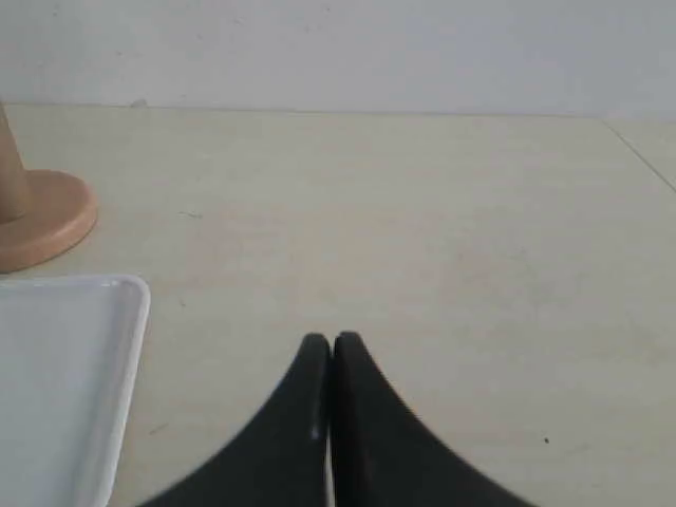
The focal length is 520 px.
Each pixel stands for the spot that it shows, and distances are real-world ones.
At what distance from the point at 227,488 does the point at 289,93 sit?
2.089 feet

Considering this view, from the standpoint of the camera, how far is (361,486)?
0.066 m

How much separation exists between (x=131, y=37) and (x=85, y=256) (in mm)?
320

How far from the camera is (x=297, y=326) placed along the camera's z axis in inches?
14.33

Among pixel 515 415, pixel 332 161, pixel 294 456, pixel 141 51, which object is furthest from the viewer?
pixel 141 51

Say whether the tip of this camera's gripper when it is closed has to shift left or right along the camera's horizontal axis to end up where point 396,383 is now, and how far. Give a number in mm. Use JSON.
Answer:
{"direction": "right", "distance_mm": 38}

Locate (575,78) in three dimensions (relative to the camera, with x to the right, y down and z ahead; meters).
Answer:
(0.298, -0.191, 0.657)

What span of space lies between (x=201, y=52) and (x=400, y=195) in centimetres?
31.2

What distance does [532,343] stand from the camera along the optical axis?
0.358 m

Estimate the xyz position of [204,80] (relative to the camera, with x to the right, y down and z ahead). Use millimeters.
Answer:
(-164, -188, 651)

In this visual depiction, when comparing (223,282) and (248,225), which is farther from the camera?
(248,225)

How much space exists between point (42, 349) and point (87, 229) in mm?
131

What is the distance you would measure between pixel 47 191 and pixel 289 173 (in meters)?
0.222

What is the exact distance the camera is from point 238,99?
2.190ft

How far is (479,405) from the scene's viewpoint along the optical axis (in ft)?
1.039

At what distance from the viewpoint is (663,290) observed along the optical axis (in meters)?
0.407

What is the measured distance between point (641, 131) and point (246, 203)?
19.81 inches

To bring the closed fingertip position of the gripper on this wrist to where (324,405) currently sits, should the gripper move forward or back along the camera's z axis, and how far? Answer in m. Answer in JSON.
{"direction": "back", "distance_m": 0.029}

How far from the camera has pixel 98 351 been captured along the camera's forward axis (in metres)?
0.339

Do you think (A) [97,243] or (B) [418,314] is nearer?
(B) [418,314]

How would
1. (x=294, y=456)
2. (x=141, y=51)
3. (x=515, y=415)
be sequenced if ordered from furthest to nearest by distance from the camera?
(x=141, y=51) > (x=515, y=415) > (x=294, y=456)

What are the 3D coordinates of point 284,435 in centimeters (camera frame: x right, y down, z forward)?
(-0.7, 3.0, 7.6)

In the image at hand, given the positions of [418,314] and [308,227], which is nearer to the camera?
[418,314]

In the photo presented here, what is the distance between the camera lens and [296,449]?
0.236ft

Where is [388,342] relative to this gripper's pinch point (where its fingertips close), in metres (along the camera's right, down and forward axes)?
(0.036, 0.044, 0.235)

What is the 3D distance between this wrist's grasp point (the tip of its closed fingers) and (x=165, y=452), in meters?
0.209

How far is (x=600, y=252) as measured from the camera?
446mm
